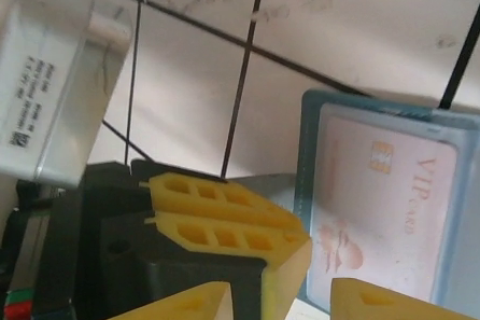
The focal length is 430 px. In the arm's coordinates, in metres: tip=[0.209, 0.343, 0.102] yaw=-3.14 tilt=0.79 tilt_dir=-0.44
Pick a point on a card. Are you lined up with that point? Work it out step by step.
Card: pixel (384, 205)
Where the gripper would land if it went straight down: (439, 207)
Error right in the picture: about -0.022 m
Error up in the picture: about -0.003 m
Picture right, in the arm's axes = (cos(yaw), sin(yaw)) = (cos(-3.14), sin(-3.14)) = (-1.000, -0.002)
Picture up, in the arm's axes = (-sin(yaw), cos(yaw)) = (0.002, -1.000)
Move = error right * picture right + error up * picture up = -0.022 * (-1.000, -0.002) + (-0.003) * (0.002, -1.000) = (0.022, 0.003) m
Target = tip + move = (0.209, 0.343) + (0.022, 0.003) = (0.231, 0.346) m
Distance to move = sqrt(0.022^2 + 0.003^2) = 0.022 m
Lined up (within 0.02 m)? 0.022 >= 0.02, so no
